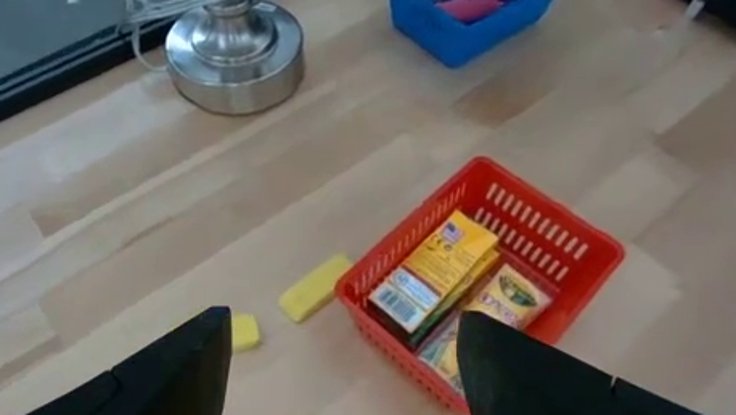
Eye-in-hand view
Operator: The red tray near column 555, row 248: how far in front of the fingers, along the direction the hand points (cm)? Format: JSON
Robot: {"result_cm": 24.0}
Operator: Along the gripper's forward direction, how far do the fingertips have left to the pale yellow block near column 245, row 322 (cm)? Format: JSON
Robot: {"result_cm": 21.9}
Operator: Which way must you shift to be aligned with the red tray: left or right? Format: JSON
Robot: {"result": "right"}
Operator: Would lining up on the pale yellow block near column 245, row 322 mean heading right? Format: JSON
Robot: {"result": false}
